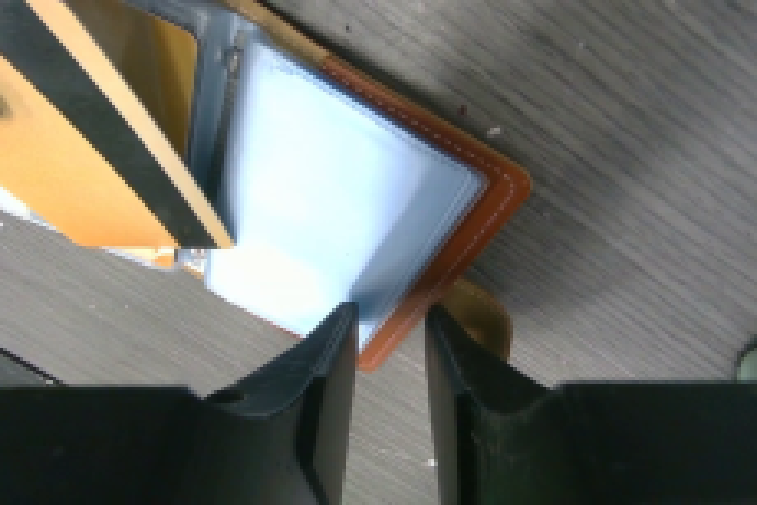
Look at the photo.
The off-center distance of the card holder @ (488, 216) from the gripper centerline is 2.6 cm right.
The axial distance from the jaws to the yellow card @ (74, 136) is 0.6 cm.
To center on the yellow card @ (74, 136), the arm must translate left.
